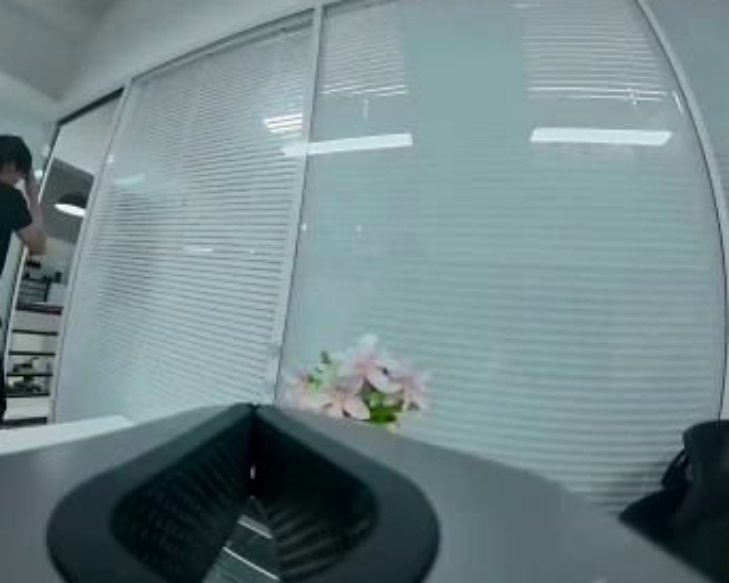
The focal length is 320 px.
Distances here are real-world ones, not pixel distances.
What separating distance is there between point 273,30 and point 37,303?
2364mm

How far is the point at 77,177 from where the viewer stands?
5.241ft

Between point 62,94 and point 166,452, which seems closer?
point 166,452

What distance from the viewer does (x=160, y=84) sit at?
1137mm

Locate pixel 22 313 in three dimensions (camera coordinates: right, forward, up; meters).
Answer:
(-2.383, 1.454, -0.255)

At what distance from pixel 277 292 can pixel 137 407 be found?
0.677 m

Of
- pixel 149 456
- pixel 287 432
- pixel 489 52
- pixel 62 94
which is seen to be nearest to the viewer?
pixel 149 456

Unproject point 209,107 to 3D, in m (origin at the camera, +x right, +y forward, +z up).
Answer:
(-0.566, 1.019, 0.723)

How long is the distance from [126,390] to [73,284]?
657mm

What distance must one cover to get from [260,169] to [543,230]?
77.4 cm

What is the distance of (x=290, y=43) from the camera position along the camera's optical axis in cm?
96.6

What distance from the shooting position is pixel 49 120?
4.558 ft

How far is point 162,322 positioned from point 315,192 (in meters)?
0.663

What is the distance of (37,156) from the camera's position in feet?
4.442

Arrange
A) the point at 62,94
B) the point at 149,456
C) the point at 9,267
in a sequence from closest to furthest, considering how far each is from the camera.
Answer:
1. the point at 149,456
2. the point at 9,267
3. the point at 62,94

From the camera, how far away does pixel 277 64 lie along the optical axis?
96.4cm

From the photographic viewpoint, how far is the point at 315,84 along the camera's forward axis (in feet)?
2.916

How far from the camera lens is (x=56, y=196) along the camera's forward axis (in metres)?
1.520

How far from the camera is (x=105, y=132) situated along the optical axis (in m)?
1.311

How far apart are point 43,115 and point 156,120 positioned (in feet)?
4.850

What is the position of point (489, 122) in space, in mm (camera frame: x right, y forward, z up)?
(331, 756, 399)

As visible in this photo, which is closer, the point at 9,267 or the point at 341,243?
the point at 341,243
